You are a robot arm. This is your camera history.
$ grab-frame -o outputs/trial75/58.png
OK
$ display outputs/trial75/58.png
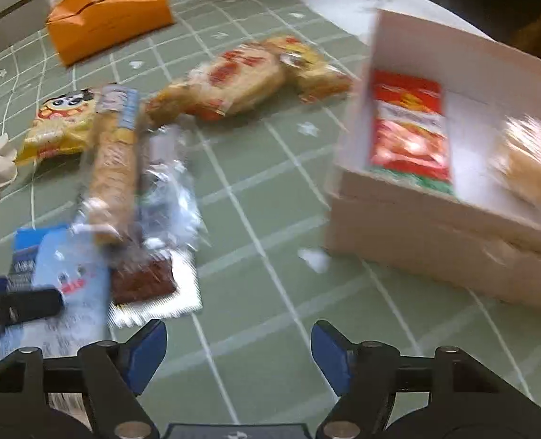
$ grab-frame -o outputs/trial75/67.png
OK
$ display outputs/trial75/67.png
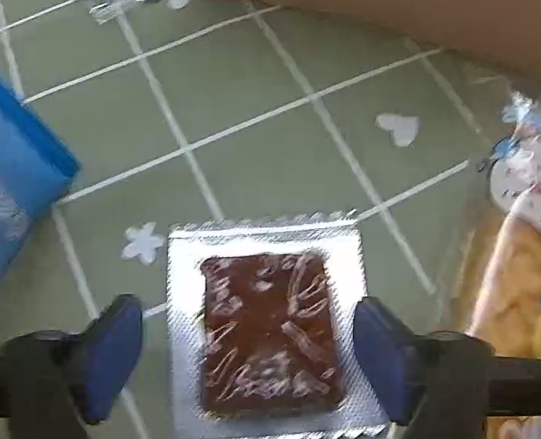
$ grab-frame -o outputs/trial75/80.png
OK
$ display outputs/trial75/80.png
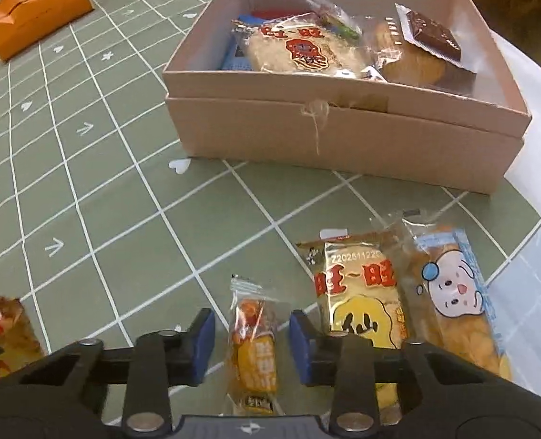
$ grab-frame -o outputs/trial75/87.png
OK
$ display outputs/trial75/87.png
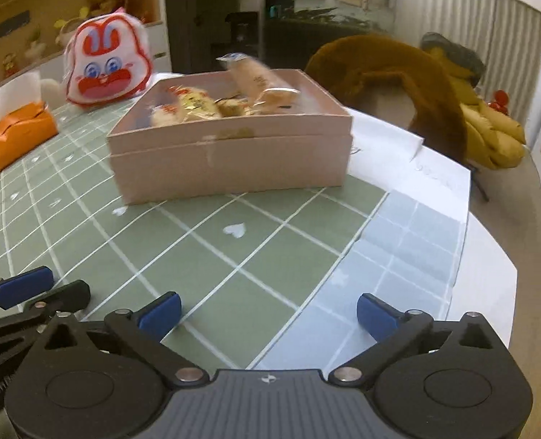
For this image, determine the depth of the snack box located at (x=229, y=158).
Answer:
About 8.1 inches
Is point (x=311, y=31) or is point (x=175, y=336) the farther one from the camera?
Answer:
Point (x=311, y=31)
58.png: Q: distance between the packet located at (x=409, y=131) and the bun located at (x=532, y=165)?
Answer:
About 3.8 inches
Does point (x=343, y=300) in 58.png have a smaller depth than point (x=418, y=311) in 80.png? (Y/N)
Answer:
N
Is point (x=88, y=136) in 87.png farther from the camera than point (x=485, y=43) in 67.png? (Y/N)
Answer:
Y
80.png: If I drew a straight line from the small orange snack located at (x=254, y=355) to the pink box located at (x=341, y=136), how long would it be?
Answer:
About 4.7 inches
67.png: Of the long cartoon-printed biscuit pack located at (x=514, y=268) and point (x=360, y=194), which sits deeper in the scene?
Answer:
Point (x=360, y=194)
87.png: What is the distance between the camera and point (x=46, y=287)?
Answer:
About 5.7 inches
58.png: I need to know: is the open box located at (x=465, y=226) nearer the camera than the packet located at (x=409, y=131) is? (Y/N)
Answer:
Y
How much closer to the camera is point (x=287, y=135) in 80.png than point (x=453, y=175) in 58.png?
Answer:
1.4 inches
